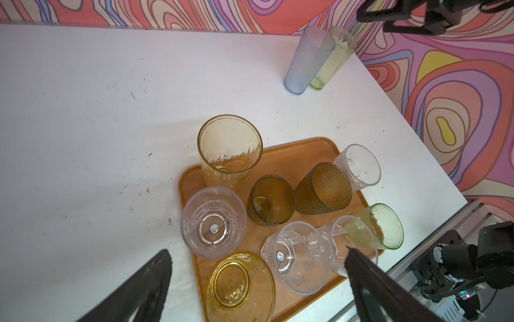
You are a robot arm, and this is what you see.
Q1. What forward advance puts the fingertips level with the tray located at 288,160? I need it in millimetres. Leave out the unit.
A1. 307

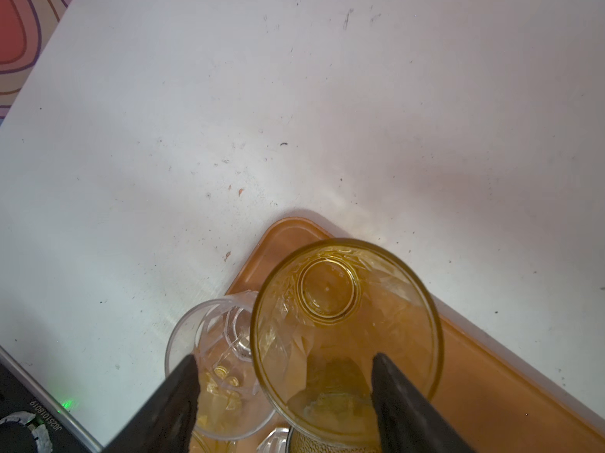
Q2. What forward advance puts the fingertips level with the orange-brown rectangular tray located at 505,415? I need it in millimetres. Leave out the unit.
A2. 66

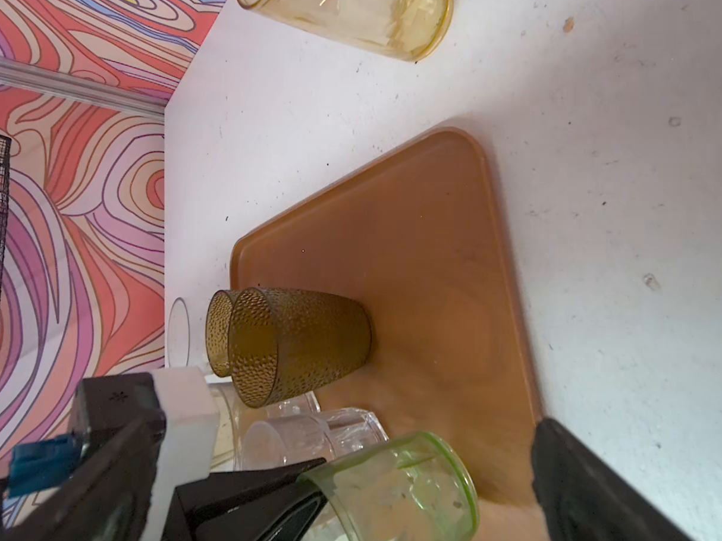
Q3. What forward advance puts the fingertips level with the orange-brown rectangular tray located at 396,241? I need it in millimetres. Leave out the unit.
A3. 208

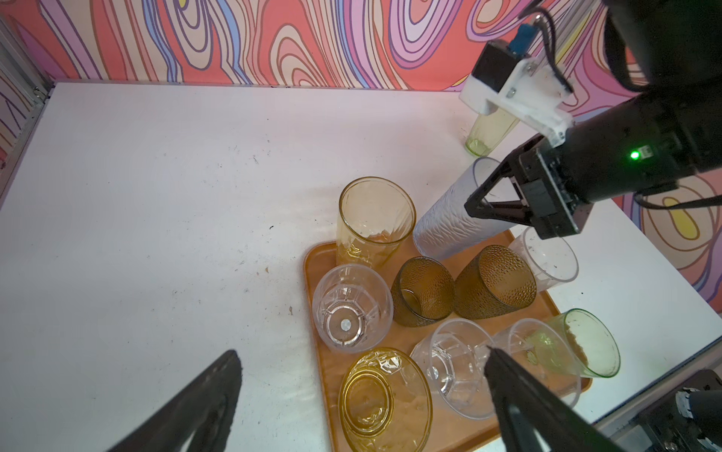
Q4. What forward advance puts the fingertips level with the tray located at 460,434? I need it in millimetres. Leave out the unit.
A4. 98

